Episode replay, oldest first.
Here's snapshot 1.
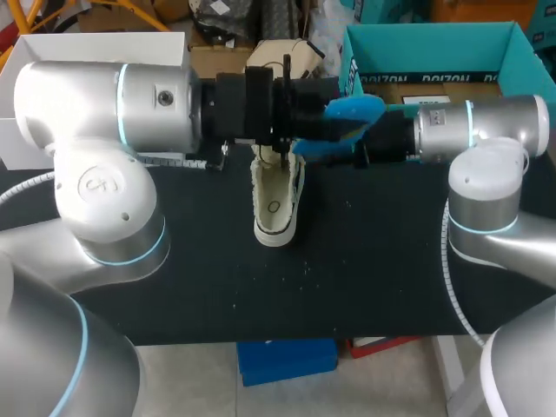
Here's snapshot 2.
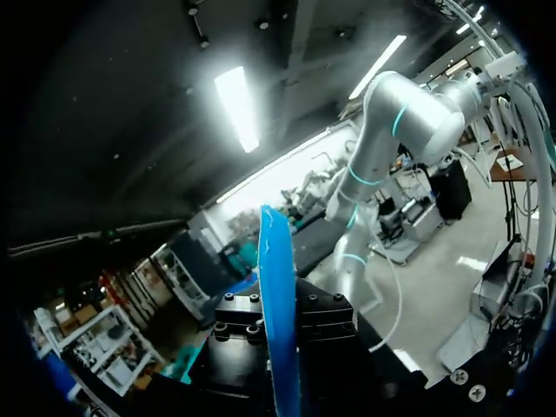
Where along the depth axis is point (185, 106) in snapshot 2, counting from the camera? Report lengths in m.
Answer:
1.94 m
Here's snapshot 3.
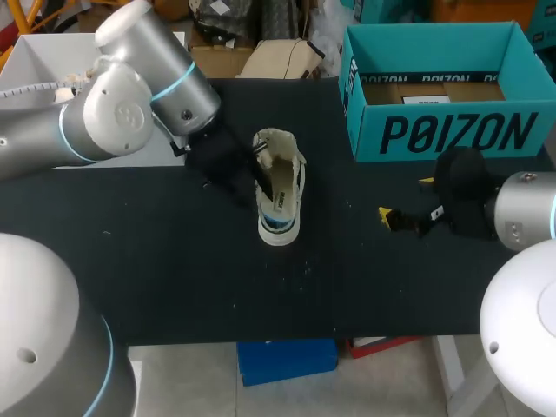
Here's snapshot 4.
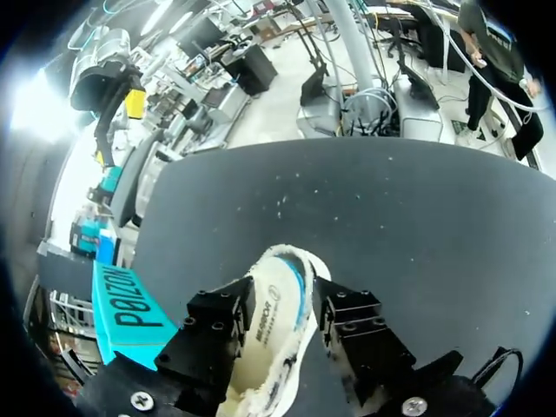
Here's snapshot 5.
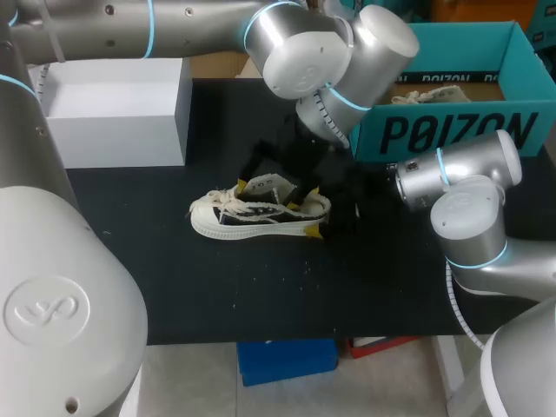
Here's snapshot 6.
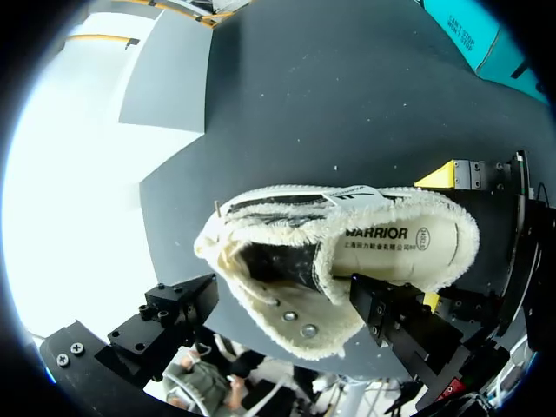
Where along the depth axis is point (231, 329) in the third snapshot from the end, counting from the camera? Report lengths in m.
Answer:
0.07 m
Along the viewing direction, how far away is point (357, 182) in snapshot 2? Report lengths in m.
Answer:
0.37 m
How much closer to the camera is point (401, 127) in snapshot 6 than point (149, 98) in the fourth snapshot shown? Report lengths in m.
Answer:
2.09 m
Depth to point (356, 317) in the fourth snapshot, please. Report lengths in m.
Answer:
0.07 m
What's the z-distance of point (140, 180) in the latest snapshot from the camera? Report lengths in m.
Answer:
0.42 m
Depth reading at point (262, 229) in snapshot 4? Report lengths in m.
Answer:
0.24 m
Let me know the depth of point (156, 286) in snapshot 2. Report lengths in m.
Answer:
3.15 m
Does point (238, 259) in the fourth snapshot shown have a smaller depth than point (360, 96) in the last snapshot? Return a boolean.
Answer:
false
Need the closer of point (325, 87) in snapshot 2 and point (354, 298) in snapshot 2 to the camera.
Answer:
point (354, 298) in snapshot 2
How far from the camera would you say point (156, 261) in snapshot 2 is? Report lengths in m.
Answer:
3.50 m
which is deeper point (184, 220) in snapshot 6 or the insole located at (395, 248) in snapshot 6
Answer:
point (184, 220) in snapshot 6
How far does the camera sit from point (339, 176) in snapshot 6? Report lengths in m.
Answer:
0.16 m
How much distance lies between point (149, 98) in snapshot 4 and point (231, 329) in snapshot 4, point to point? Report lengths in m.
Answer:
3.94 m
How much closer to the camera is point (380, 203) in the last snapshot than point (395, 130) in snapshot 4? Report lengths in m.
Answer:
0.71 m
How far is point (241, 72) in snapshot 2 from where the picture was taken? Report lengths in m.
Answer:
1.23 m
